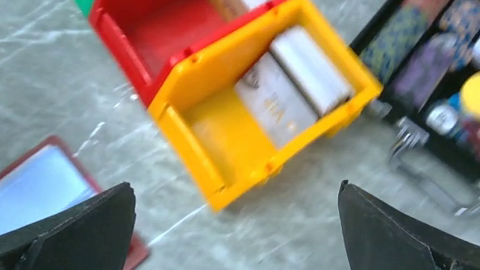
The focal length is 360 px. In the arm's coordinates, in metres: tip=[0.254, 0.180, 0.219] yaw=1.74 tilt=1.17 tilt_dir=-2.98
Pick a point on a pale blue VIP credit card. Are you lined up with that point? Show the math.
Pale blue VIP credit card: pixel (45, 185)
Where the gripper would land if lowered vertically: (243, 228)
Error right in the picture ≈ -0.190 m
Error up in the picture ≈ 0.038 m
Picture right, in the arm's axes = (cos(yaw), sin(yaw)) = (cos(1.74), sin(1.74)) = (-0.168, 0.986)
Picture up, in the arm's axes = (-sin(yaw), cos(yaw)) = (-0.986, -0.168)
Move = error right × picture right + error up × picture up = -0.190 × (-0.168, 0.986) + 0.038 × (-0.986, -0.168) = (-0.006, -0.194) m
New position = tip + move = (0.254, 0.180) + (-0.006, -0.194) = (0.248, -0.014) m
Length of the move = √((-0.006)² + (-0.194)²) = 0.194 m
Lined up (within 0.02 m)? 0.194 ≥ 0.02, so no
